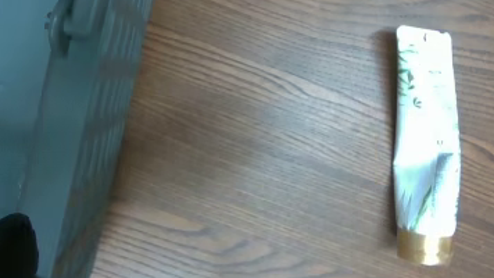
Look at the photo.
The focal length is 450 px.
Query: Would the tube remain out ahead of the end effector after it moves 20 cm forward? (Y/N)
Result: Y
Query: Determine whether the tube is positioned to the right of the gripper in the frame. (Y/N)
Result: Y
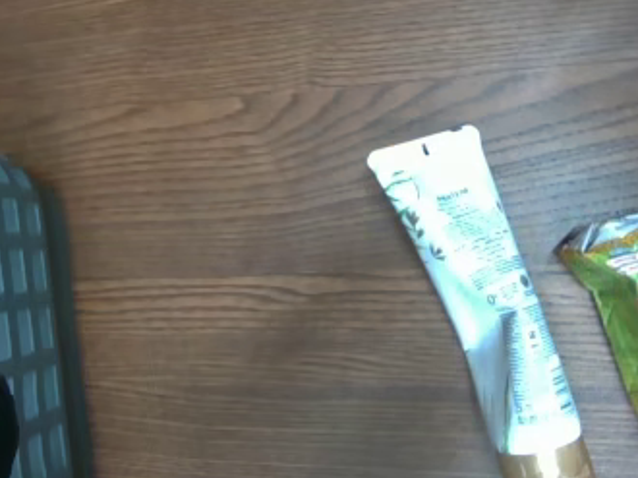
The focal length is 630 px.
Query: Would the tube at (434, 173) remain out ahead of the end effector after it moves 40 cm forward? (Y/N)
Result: N
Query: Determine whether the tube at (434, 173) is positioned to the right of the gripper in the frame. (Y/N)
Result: Y
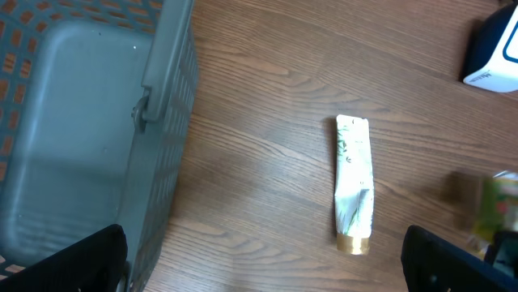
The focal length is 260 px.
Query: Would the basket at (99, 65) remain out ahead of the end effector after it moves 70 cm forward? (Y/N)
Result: N
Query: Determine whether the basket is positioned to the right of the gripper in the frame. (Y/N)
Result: N
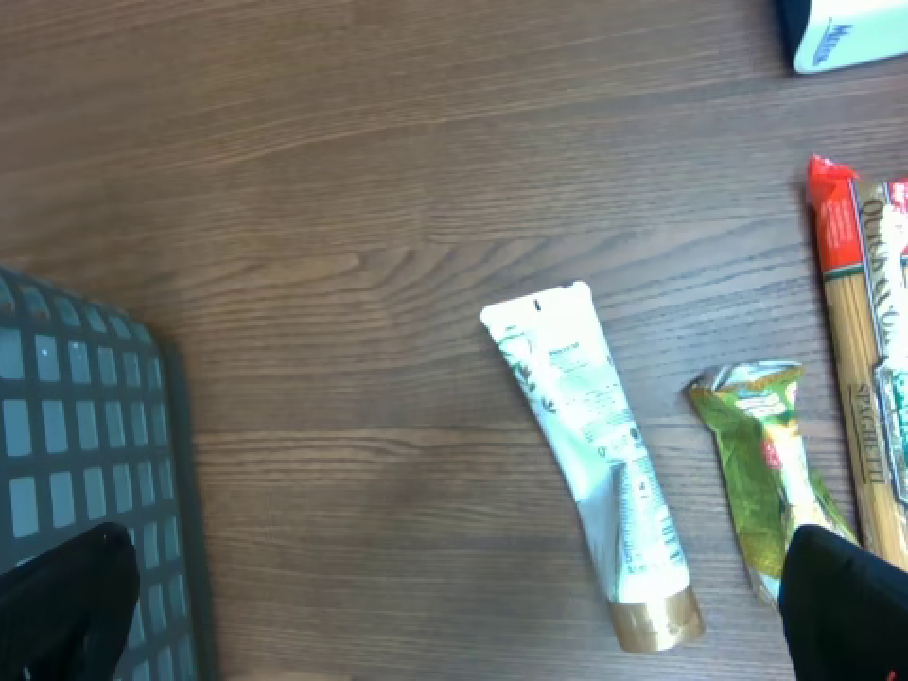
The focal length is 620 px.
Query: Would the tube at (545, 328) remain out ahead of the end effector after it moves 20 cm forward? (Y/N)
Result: Y
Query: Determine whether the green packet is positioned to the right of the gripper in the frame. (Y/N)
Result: Y
